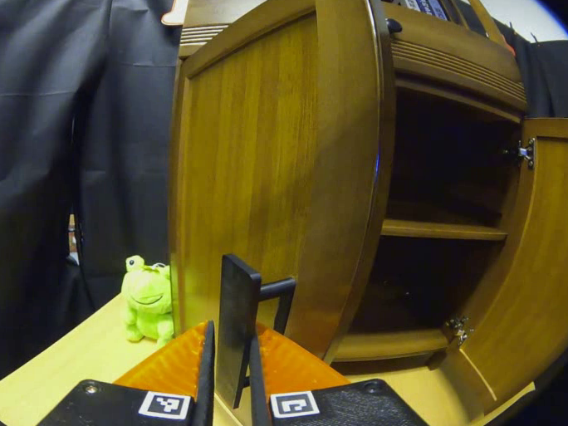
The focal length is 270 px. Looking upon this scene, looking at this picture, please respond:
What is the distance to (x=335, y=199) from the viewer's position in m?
0.130

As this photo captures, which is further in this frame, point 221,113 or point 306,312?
point 221,113

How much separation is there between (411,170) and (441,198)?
11.1 centimetres

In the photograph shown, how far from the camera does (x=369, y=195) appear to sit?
0.117m

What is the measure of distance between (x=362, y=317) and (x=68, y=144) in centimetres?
82.2

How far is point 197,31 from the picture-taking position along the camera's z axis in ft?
0.835

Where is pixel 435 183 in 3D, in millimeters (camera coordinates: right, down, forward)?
(397, -80, 606)

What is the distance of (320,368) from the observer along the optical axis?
92 mm

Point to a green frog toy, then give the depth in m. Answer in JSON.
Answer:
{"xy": [149, 300], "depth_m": 0.446}

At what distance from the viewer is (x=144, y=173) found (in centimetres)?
64.6

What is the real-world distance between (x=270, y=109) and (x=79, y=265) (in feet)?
2.598

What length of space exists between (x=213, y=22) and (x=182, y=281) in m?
0.406

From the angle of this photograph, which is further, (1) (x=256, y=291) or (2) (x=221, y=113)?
(2) (x=221, y=113)

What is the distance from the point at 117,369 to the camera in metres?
0.358

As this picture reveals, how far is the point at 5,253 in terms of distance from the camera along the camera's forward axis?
0.333m

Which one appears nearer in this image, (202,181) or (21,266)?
(202,181)

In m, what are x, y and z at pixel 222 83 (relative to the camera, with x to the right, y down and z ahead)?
(-0.053, -0.141, 0.221)

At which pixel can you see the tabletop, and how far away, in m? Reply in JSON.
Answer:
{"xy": [90, 358], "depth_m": 0.355}

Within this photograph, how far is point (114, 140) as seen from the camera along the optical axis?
1.929ft
